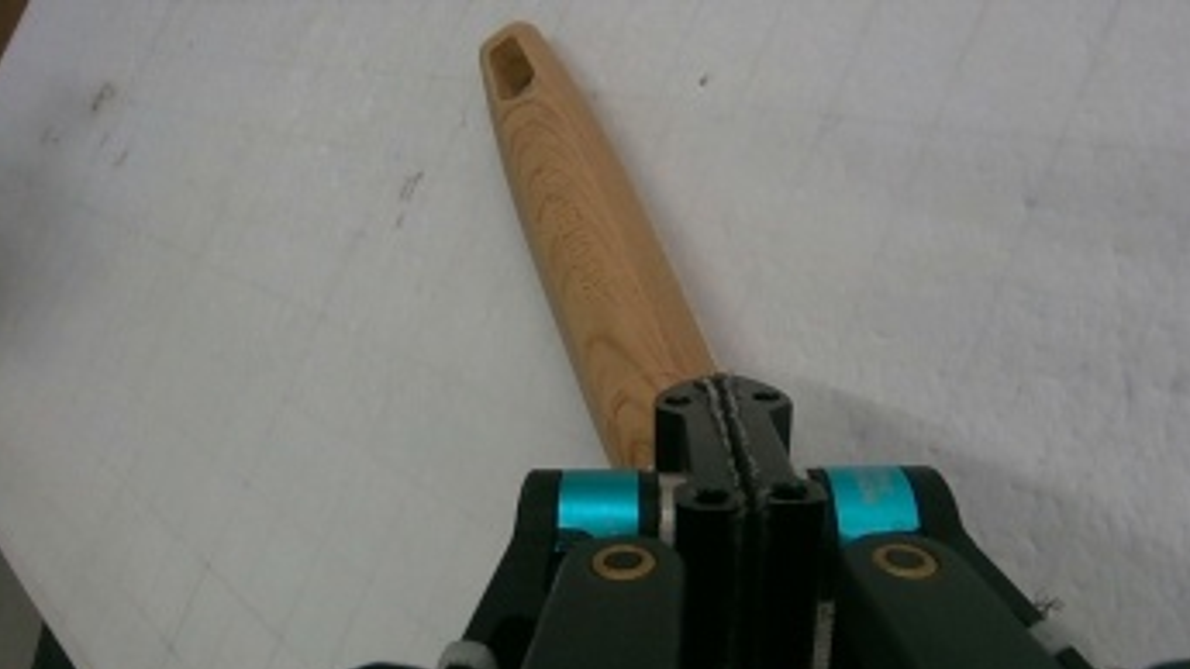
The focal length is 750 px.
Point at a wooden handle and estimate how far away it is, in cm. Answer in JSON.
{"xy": [615, 298], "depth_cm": 12.2}
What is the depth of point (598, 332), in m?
0.123
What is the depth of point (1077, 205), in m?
0.108
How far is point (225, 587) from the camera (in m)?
0.189
